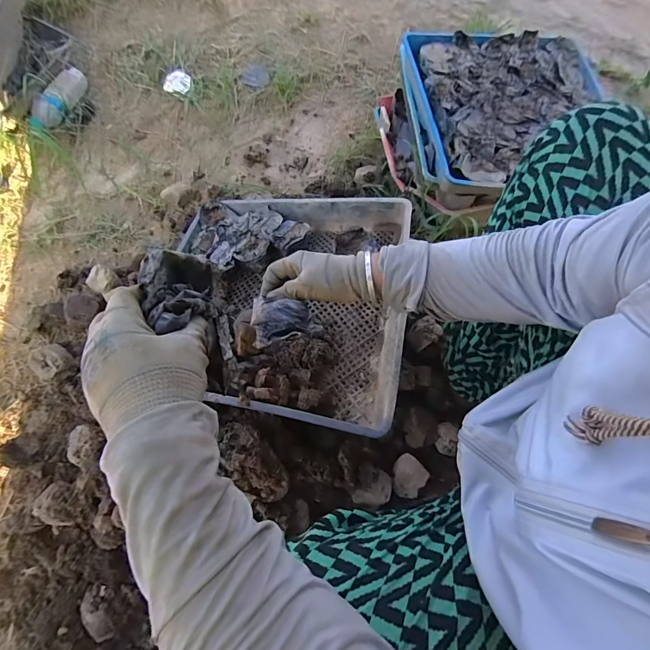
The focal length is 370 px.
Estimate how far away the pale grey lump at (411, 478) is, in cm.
60.1
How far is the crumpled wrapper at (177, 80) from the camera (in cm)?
108.5
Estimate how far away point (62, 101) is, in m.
0.987
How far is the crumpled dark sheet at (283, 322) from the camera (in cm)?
42.0
